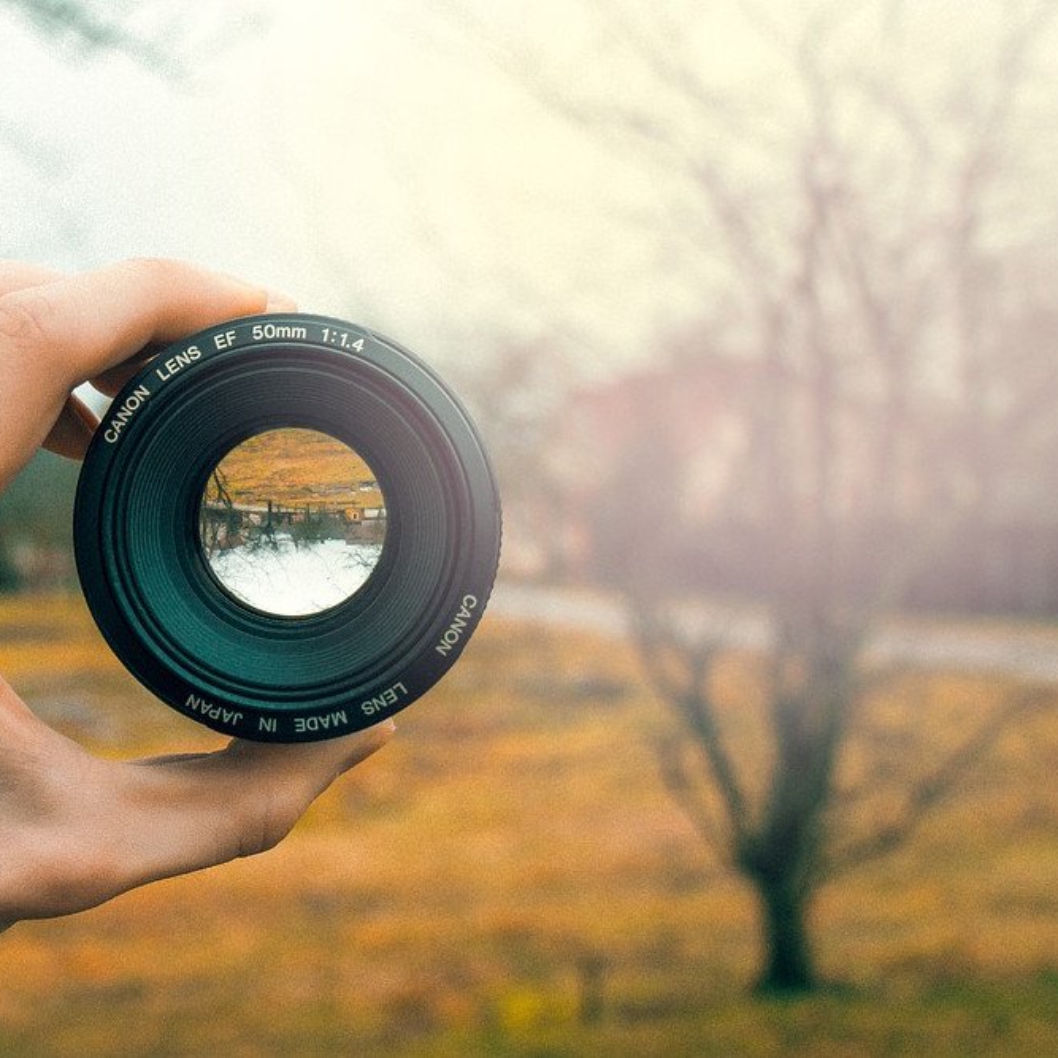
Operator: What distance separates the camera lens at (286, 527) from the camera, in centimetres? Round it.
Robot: It's about 33 centimetres away.
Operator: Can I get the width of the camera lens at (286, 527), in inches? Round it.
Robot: It's about 3 inches across.
